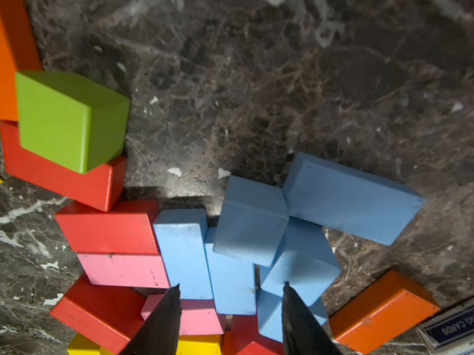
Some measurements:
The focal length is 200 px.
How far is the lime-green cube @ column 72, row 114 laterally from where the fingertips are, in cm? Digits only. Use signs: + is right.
-6.2
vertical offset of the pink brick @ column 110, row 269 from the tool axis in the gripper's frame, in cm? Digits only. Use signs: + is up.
-2.2
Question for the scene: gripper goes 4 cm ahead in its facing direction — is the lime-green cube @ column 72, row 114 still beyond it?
nope
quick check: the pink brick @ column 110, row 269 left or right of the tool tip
left
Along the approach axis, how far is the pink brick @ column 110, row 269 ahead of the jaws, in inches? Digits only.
1.3
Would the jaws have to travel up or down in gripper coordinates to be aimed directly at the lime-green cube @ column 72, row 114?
up
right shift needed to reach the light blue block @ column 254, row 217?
yep
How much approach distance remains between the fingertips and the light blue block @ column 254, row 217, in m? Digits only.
0.011
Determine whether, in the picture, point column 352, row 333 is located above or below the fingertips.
below
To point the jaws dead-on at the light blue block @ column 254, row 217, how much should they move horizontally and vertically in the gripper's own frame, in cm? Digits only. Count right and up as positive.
[1.1, 3.5]
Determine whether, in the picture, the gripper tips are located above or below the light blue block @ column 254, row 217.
below
